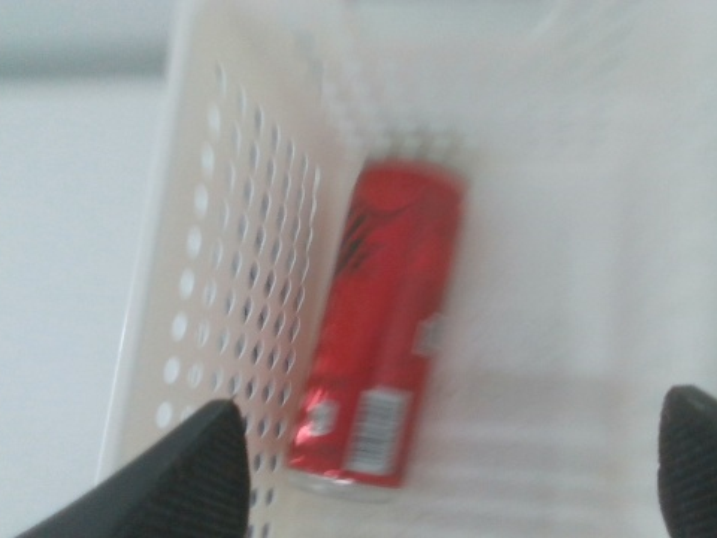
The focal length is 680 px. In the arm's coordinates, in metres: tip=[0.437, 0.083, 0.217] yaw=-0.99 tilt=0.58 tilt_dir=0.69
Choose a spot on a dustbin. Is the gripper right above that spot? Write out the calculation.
Dustbin: pixel (230, 269)
Where the gripper would land: (479, 424)
Gap right in the picture ≈ -0.089 m
Gap up in the picture ≈ 0.061 m
Picture right, in the arm's axes = (cos(yaw), sin(yaw)) = (cos(-0.99), sin(-0.99)) = (0.549, -0.836)
Picture up, in the arm's axes = (-sin(yaw), cos(yaw)) = (0.836, 0.549)
Move = gap right × picture right + gap up × picture up = -0.089 × (0.549, -0.836) + 0.061 × (0.836, 0.549) = (0.002, 0.108) m
Target = tip + move = (0.437, 0.083) + (0.002, 0.108) = (0.439, 0.191) m
Distance to move = √(0.002² + 0.108²) = 0.108 m
Lined up (within 0.02 m)? 0.108 ≥ 0.02, so no
